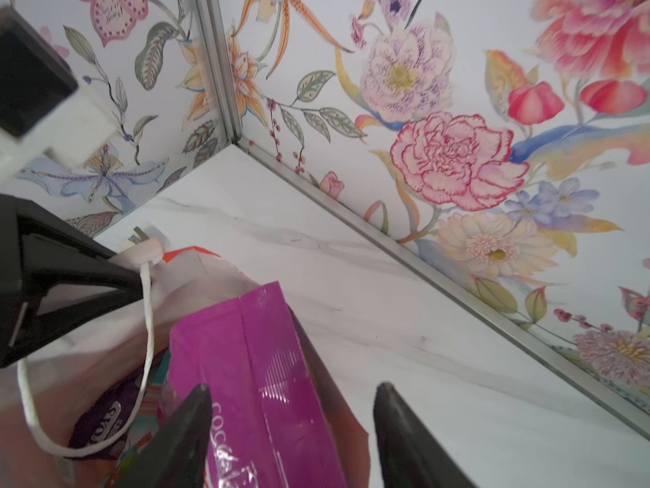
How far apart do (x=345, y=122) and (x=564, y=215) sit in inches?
11.63

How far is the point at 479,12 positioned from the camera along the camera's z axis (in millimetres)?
288

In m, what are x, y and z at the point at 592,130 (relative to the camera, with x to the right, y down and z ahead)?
(0.244, -0.098, 0.296)

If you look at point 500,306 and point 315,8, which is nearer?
point 315,8

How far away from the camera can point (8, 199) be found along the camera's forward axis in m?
0.127

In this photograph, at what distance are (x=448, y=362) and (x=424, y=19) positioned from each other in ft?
1.277

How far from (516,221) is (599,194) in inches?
3.09

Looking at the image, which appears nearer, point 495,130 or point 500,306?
point 495,130

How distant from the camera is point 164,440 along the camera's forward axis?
2.61 inches

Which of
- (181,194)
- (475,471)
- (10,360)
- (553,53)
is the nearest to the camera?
(10,360)

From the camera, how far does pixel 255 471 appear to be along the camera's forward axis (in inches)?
4.50

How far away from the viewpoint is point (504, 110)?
1.068 ft

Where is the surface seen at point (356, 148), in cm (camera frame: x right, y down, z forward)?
(4.8, -14.4, 47.2)

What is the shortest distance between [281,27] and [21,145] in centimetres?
42.6

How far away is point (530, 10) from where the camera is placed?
268mm

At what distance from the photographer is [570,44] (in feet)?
0.881

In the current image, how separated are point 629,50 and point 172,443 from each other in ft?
1.245

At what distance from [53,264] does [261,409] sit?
0.116m

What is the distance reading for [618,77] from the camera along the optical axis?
0.265 m

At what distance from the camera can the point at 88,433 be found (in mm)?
250

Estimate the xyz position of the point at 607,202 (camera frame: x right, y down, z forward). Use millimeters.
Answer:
(280, -39, 324)

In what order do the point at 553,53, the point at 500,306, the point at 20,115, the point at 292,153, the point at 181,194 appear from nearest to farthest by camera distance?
the point at 20,115 → the point at 553,53 → the point at 500,306 → the point at 181,194 → the point at 292,153

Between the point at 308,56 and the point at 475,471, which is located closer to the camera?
the point at 475,471
